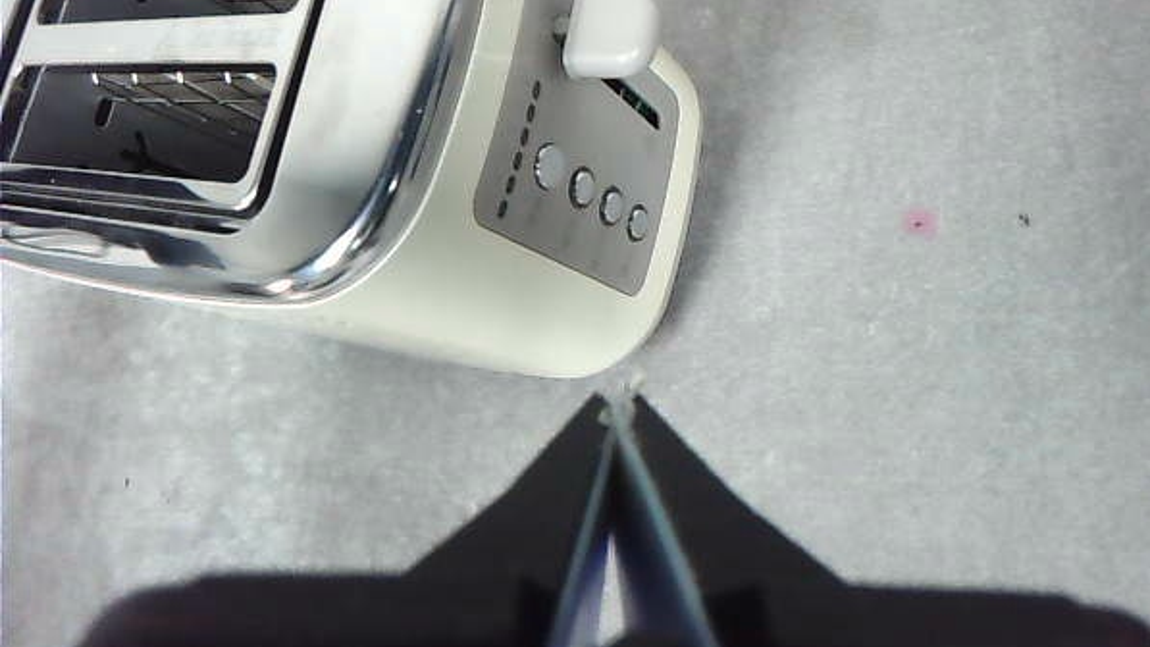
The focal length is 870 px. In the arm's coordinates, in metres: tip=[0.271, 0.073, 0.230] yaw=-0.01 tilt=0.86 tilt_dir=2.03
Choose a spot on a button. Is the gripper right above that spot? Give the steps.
Button: pixel (551, 166)
Spot straight below the gripper: (904, 509)
Gap right in the picture ~ -0.074 m
Gap up in the picture ~ 0.096 m
Picture right, in the arm's axes = (cos(yaw), sin(yaw)) = (cos(-0.01), sin(-0.01)) = (1.000, -0.010)
Picture up, in the arm's axes = (-sin(yaw), cos(yaw)) = (0.010, 1.000)
Move = gap right * picture right + gap up * picture up = -0.074 * (1.000, -0.010) + 0.096 * (0.010, 1.000) = (-0.073, 0.097) m
New position = tip + move = (0.271, 0.073) + (-0.073, 0.097) = (0.198, 0.170) m
Length of the move = sqrt((-0.073)**2 + 0.097**2) = 0.121 m
Lined up (within 0.02 m)? 0.121 >= 0.02, so no
